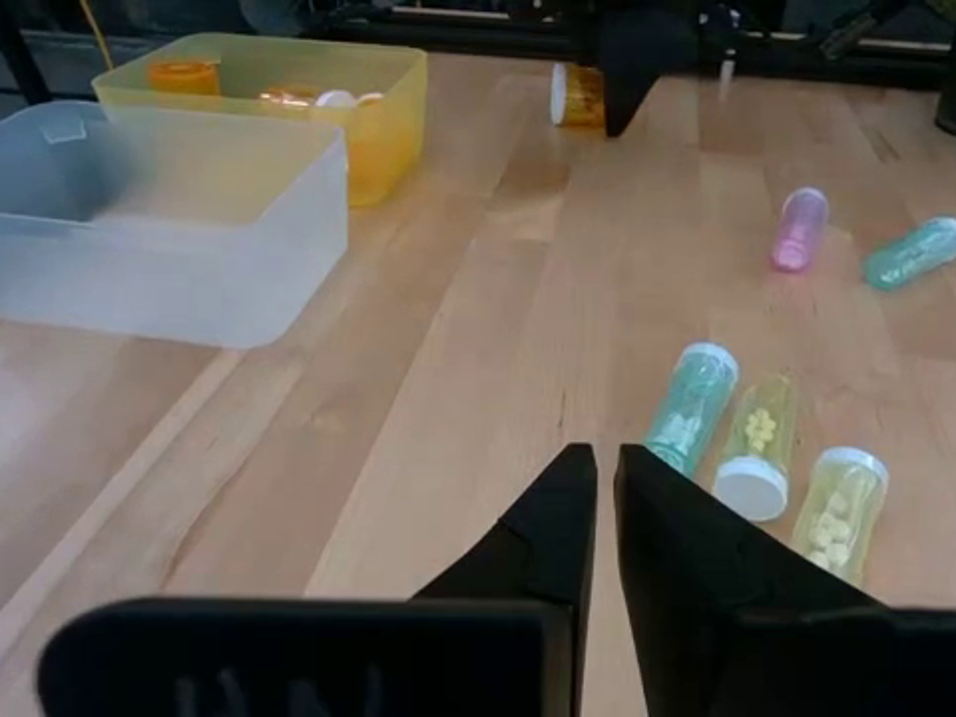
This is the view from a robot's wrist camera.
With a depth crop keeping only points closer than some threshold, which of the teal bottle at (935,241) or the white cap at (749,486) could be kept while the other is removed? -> the white cap
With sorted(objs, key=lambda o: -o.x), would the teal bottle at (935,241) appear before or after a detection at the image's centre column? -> before
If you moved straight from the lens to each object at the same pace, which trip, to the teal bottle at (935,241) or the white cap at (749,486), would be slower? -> the teal bottle
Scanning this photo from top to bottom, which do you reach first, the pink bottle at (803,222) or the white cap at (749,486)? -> the pink bottle
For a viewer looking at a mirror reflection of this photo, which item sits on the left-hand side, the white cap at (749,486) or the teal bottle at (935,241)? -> the teal bottle
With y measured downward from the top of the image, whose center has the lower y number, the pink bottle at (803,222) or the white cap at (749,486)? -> the pink bottle
